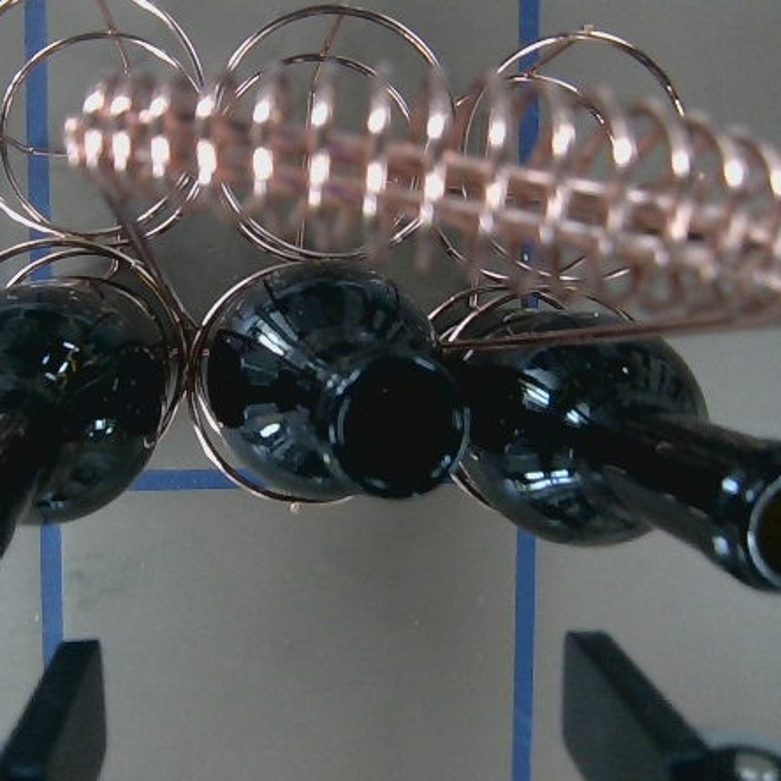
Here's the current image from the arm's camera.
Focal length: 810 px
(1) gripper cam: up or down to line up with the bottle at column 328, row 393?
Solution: up
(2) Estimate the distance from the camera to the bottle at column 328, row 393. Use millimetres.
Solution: 151
